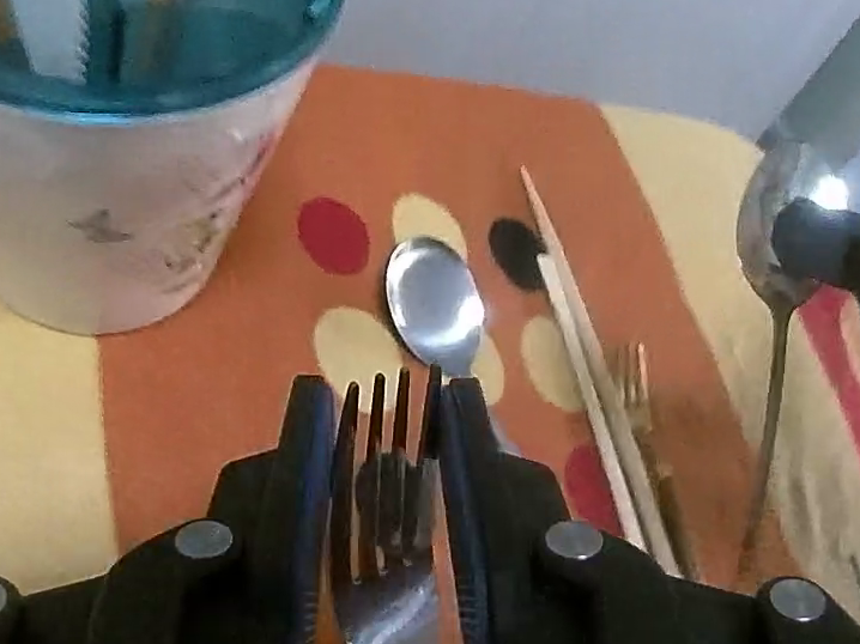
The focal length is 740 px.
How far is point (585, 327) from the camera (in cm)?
28.7
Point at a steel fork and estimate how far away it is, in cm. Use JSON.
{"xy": [393, 595], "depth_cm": 12.3}
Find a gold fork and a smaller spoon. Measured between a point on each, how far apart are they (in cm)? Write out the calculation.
Gold fork: pixel (639, 403), depth ≈ 27.7 cm
Smaller spoon: pixel (435, 302), depth ≈ 25.8 cm
Gap across the image ≈ 9.5 cm
Depth gap = 27.7 - 25.8 = 1.9 cm
Total distance = √(gap across the image² + depth gap²) = √(9.5² + 1.9²) = 9.7 cm
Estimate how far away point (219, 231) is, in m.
0.21
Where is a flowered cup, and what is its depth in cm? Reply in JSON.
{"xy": [106, 176], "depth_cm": 15.2}
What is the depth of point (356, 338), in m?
0.26
